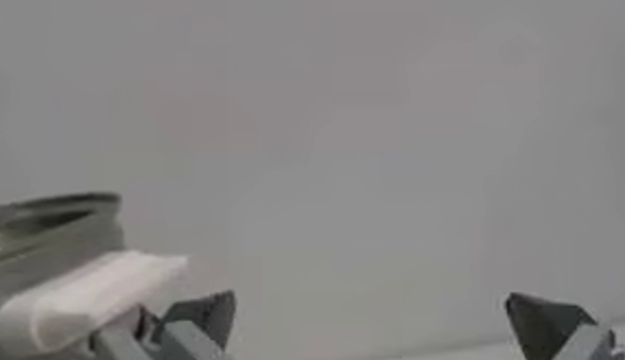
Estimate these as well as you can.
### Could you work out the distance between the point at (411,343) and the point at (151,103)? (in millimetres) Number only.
328

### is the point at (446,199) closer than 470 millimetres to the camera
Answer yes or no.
No

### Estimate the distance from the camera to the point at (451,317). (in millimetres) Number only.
665

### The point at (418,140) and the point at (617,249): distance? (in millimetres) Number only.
200

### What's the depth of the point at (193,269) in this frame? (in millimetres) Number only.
696

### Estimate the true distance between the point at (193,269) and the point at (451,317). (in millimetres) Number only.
245

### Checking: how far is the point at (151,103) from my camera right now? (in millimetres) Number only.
678

